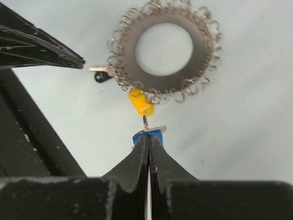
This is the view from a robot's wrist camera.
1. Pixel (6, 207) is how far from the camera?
~1.3 inches.
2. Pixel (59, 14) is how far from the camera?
~15.4 inches.
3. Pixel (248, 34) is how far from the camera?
~11.9 inches.
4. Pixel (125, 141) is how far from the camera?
~12.3 inches.
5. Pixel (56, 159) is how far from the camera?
~13.4 inches.
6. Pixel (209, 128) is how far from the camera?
~11.3 inches.
